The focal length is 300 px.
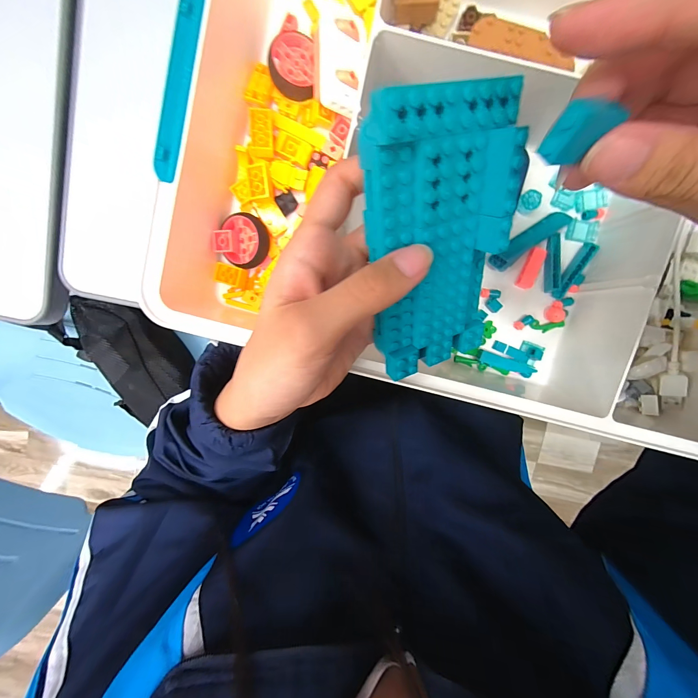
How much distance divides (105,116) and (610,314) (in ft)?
1.466

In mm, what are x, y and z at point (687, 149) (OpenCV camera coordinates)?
(102, -60, 92)

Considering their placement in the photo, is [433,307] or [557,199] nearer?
[433,307]

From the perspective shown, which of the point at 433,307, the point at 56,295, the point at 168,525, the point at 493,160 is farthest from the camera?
the point at 56,295

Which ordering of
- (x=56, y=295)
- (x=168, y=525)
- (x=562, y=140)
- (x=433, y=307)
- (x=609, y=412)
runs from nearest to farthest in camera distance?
(x=562, y=140)
(x=433, y=307)
(x=609, y=412)
(x=168, y=525)
(x=56, y=295)

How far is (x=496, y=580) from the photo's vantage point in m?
0.185

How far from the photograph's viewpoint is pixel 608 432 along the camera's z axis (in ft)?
0.645

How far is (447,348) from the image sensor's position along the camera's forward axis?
175 mm

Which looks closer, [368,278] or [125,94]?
[368,278]

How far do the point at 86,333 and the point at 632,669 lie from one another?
692 millimetres

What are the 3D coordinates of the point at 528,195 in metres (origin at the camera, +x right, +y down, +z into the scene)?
(0.140, -0.121, 0.239)

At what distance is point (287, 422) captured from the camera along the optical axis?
0.700 ft

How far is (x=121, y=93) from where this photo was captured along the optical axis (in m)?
0.279

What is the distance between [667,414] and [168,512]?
0.406 meters

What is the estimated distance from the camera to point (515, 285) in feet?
0.832

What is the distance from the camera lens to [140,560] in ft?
0.740

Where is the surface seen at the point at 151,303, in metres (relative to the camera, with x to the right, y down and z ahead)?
(-0.126, -0.029, 0.195)

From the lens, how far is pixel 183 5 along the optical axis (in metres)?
0.191

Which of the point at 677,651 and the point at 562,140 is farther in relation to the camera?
the point at 677,651

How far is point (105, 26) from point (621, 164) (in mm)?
396

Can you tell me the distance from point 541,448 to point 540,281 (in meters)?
0.843

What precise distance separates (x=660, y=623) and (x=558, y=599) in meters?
0.068

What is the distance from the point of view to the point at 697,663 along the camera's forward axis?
0.157 meters
